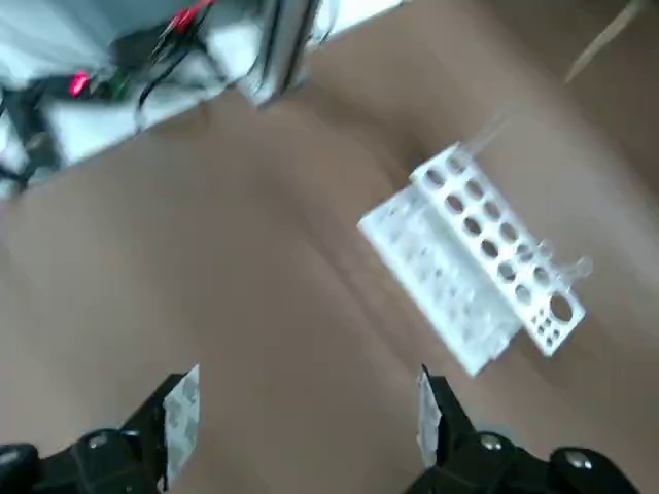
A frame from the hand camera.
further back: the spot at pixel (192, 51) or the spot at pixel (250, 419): spot at pixel (192, 51)
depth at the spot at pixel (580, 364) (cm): 50.3
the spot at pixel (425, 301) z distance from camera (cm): 46.7
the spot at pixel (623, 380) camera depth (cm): 51.5
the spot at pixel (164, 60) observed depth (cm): 46.0
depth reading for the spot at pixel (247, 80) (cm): 48.6
